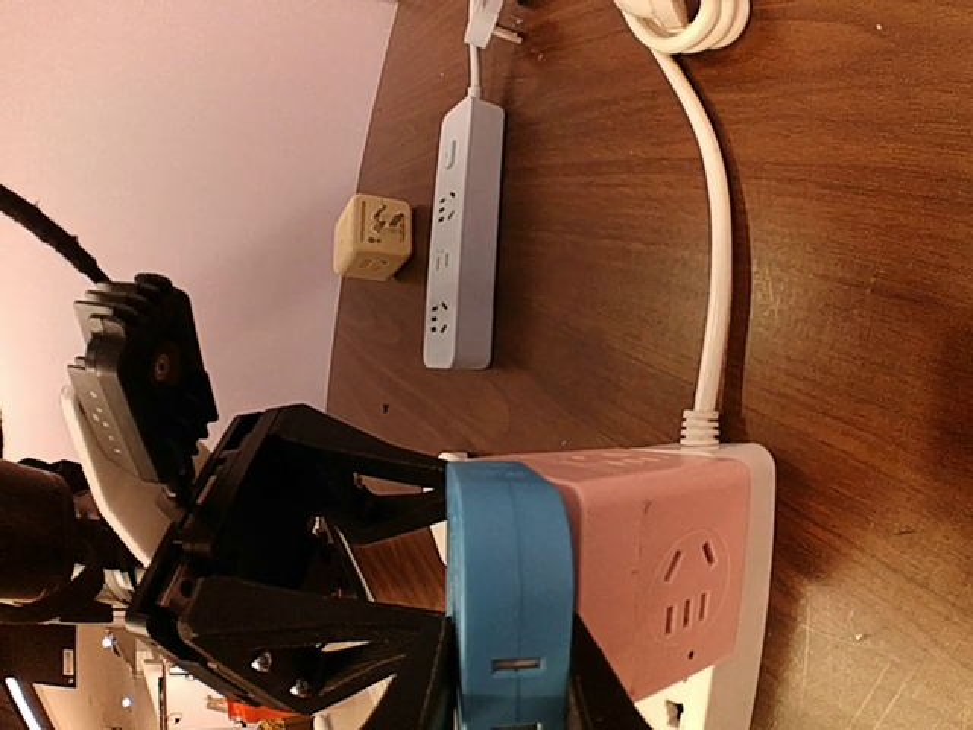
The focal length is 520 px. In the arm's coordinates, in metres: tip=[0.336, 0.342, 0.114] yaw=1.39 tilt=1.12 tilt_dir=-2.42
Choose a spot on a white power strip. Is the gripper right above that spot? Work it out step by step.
White power strip: pixel (461, 280)
Where the gripper would land: (748, 563)
Offset right in the picture ≈ -0.164 m
Offset up in the picture ≈ 0.136 m
Picture right, in the arm's axes = (cos(yaw), sin(yaw)) = (cos(1.39), sin(1.39)) = (0.180, 0.984)
Picture up, in the arm's axes = (-sin(yaw), cos(yaw)) = (-0.984, 0.180)
Move = offset right · picture right + offset up · picture up = -0.164 · (0.180, 0.984) + 0.136 · (-0.984, 0.180) = (-0.163, -0.137) m
Goal = tip + move = (0.336, 0.342) + (-0.163, -0.137) = (0.173, 0.205) m
Length of the move = √((-0.163)² + (-0.137)²) = 0.213 m
Lined up (within 0.02 m)? 0.213 ≥ 0.02, so no
